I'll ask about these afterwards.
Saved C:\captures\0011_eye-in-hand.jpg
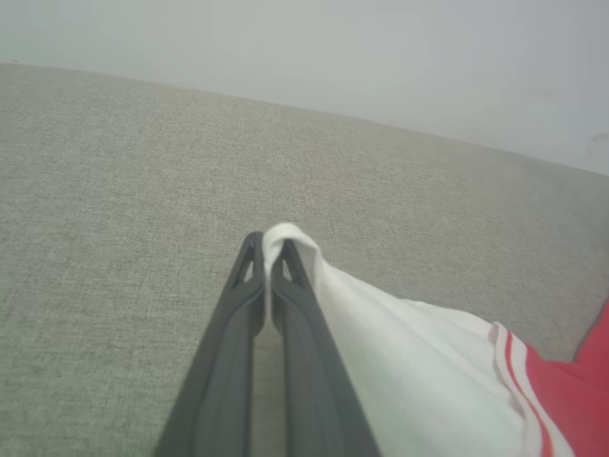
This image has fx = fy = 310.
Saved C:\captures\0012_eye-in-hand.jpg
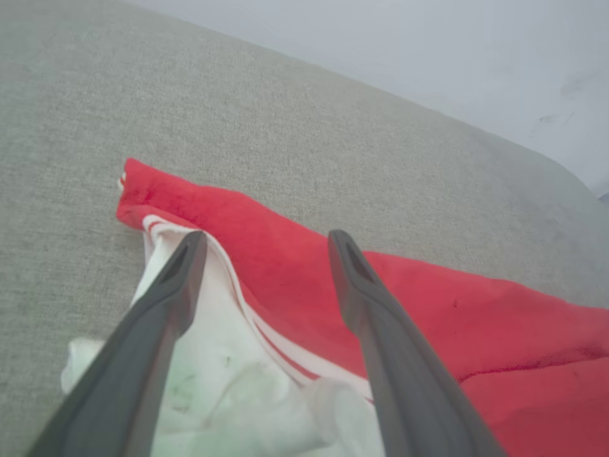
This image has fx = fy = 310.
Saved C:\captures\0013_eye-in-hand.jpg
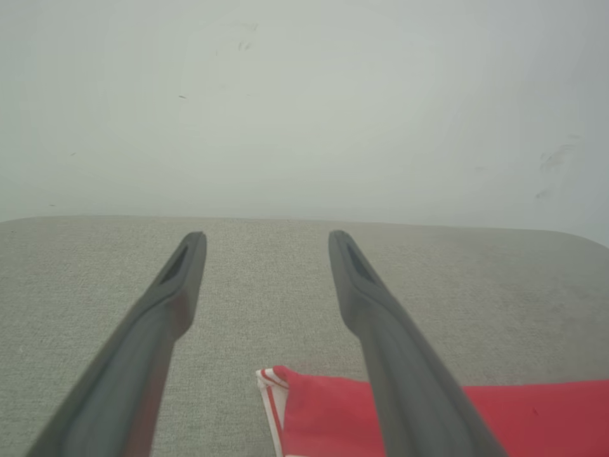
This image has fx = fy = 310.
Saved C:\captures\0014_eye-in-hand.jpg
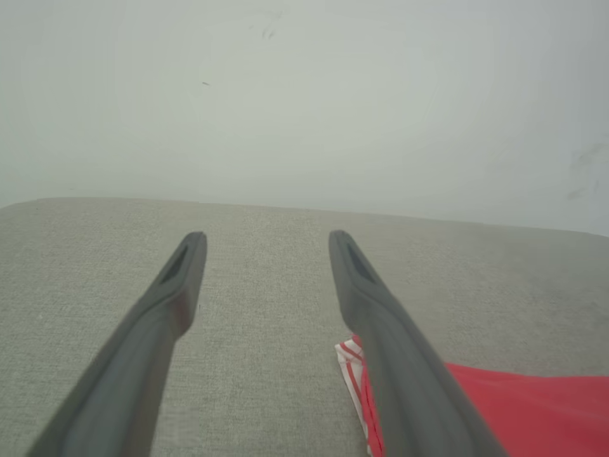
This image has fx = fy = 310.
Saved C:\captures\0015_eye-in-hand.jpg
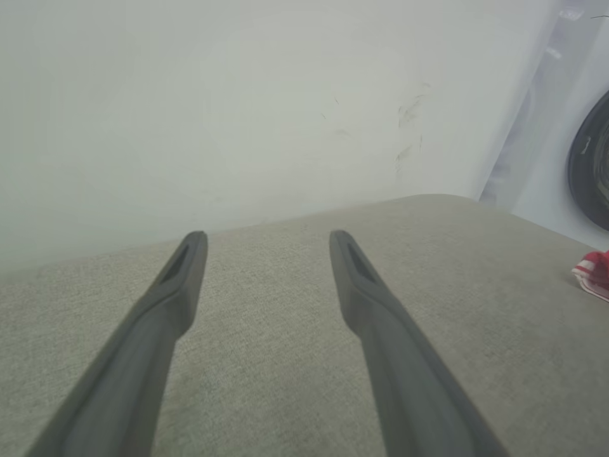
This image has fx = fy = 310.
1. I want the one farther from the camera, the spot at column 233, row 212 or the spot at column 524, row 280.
spot at column 233, row 212
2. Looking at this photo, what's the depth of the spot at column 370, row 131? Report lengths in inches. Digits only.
23.9
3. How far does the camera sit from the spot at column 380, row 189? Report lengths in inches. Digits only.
27.6
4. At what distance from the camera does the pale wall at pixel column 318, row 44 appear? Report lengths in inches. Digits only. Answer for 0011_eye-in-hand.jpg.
19.1
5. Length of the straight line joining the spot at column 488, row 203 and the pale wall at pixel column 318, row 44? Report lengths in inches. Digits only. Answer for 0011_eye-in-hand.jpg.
14.2
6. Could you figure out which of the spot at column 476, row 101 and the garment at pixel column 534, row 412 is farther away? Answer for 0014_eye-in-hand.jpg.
spot at column 476, row 101
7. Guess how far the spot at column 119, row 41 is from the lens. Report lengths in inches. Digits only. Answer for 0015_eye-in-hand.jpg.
12.2
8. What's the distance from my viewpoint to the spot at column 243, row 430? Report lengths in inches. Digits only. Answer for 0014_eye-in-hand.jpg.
8.0
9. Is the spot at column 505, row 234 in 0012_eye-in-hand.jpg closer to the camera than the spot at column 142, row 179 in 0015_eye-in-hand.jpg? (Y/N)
Y.
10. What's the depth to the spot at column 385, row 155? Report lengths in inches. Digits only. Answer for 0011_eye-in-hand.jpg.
12.7
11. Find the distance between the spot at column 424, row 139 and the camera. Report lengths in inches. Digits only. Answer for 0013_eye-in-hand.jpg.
26.4
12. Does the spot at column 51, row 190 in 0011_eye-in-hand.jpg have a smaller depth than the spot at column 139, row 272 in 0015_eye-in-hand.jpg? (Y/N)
Y.
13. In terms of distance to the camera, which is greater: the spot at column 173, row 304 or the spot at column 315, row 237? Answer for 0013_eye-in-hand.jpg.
spot at column 315, row 237
